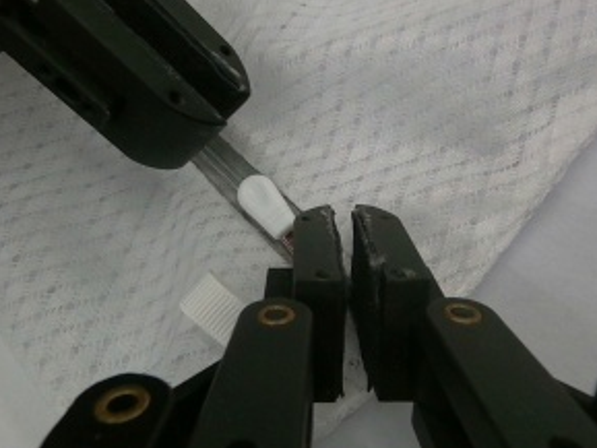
[request] small ribbed white tag visible?
[reply] yes
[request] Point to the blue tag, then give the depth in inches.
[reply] not in this picture
[request] Please give distance of the spot at (x=118, y=36) from the spot at (x=366, y=93). Roughly is fine.
[reply] 3 inches
